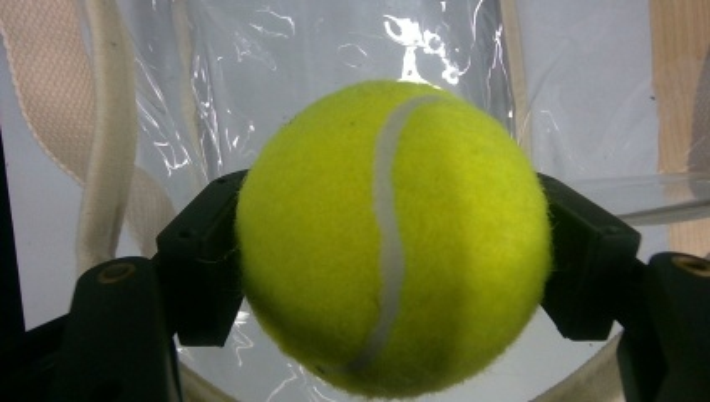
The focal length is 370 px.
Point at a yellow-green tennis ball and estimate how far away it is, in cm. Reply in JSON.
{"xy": [392, 226], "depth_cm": 6.2}
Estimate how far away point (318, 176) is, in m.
0.068
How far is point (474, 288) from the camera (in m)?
0.063
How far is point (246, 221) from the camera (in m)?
0.075
